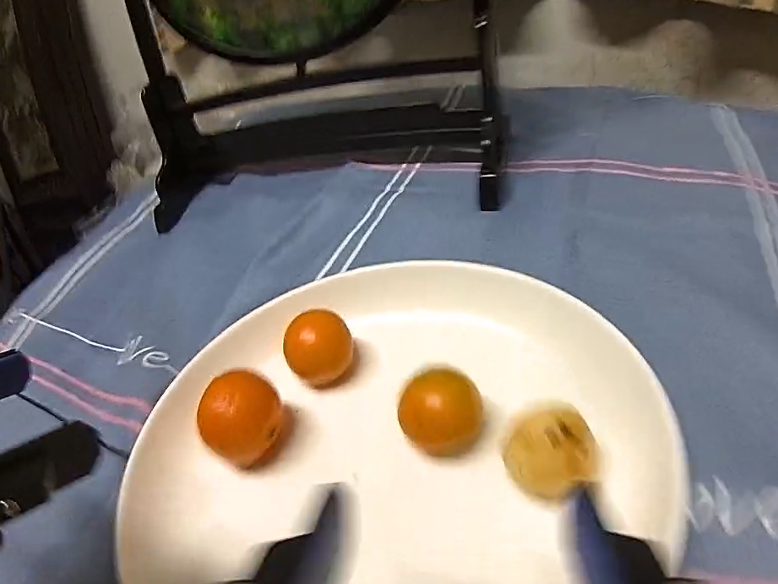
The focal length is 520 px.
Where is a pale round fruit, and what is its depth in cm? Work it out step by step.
Location: (550, 449)
Opposite edges: (510, 478), (588, 427)
Size in the image = √((588 - 510)² + (478 - 427)²) = 93 px
Physical size ≈ 3.6 cm
Distance = focal length · physical size / size in the image = 520 · 3.6 / 93 = 20.1 cm
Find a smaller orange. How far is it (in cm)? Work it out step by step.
Location: (318, 346)
Opposite edges: (301, 313), (336, 384)
Size in the image = √((336 - 301)² + (384 - 313)²) = 79 px
Physical size ≈ 4.1 cm
Distance = focal length · physical size / size in the image = 520 · 4.1 / 79 = 27.0 cm
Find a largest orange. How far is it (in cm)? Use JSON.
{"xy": [240, 417], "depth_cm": 22.3}
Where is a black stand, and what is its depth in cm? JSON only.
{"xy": [333, 126], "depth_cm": 44.0}
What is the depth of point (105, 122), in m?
1.18
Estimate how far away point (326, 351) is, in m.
0.26
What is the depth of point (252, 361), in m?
0.28
